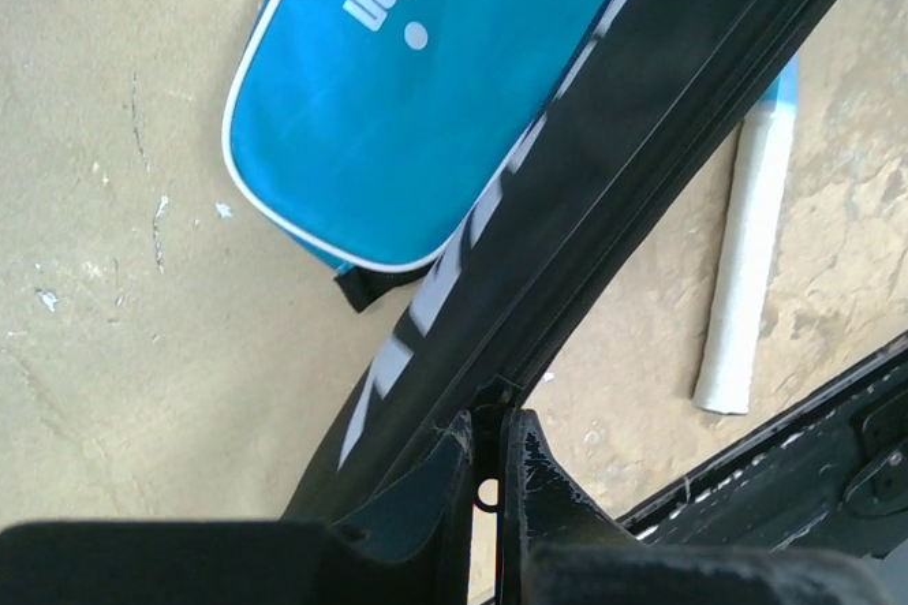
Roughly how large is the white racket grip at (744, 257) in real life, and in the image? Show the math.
Actual span ≈ 15.9 cm
Endpoints: (719, 413), (769, 107)
Apparent span = sqrt((769 - 719)^2 + (413 - 107)^2) = 310 px
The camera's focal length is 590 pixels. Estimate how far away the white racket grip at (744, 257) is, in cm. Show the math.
Depth = focal length * actual span / apparent span = 590 * 15.9 / 310 = 30.3 cm
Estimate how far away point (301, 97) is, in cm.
22.3
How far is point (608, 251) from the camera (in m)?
0.149
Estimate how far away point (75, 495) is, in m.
0.237
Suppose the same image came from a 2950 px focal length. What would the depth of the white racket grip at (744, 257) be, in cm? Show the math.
Depth = focal length * actual span / apparent span = 2950 * 15.9 / 310 = 151.3 cm
